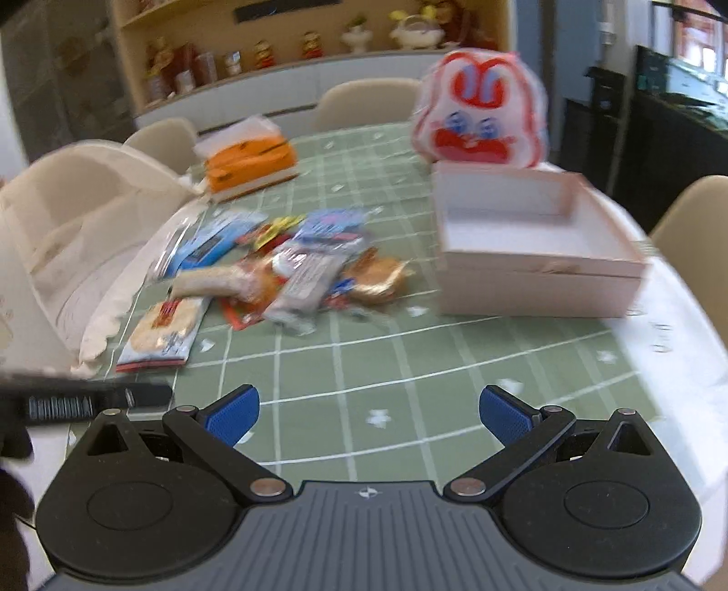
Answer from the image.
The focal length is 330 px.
camera to point (582, 294) longer than camera to point (608, 180)? Yes or no?
No.
camera to the orange tissue box @ (250, 164) longer than camera to the red-and-white bunny bag @ (480, 123)? Yes or no?
Yes.
camera to point (435, 17) longer than camera to point (244, 308)? Yes or no?
Yes.
camera to point (572, 292) longer than camera to point (530, 35)? Yes or no?
No.
